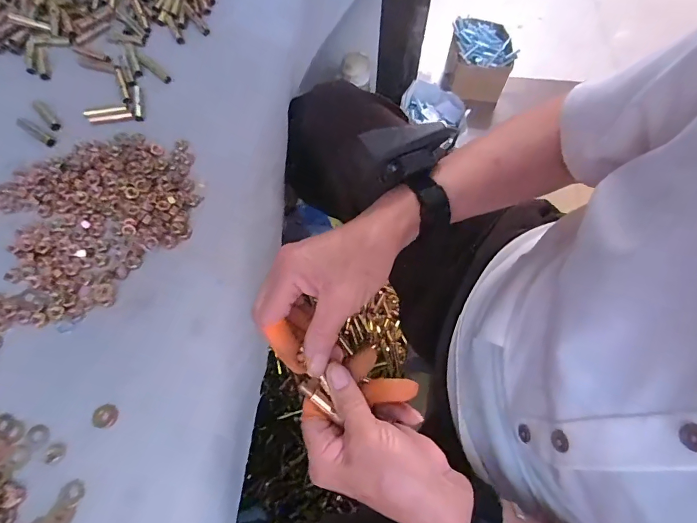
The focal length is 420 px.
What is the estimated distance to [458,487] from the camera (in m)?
0.281

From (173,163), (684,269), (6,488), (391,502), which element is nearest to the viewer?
(684,269)

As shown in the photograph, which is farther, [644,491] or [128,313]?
[128,313]

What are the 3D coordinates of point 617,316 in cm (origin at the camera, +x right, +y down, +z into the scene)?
(15.2, 3.1, 22.7)

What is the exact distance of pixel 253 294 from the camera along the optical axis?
0.393m

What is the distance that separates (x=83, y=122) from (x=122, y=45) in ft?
0.371

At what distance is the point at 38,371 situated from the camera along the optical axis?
0.361 meters

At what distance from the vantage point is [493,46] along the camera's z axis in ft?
3.342

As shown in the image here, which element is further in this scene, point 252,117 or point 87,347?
point 252,117

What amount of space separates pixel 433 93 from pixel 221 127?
2.241ft

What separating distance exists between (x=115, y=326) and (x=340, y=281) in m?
0.218

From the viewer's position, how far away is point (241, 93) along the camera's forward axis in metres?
0.503

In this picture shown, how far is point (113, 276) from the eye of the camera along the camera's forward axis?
15.25 inches

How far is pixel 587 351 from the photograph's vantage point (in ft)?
0.795

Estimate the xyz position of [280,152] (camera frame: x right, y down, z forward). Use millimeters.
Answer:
(-76, -124, 480)

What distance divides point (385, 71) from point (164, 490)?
1146 millimetres

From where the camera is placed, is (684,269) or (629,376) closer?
(684,269)

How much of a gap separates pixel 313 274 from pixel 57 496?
0.255m

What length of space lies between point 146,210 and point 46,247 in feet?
0.304

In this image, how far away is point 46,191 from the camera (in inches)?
16.62

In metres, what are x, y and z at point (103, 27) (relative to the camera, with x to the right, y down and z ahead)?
(-0.290, -0.278, 0.513)

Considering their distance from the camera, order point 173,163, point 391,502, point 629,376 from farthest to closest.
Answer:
point 173,163
point 391,502
point 629,376

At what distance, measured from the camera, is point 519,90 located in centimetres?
114.1
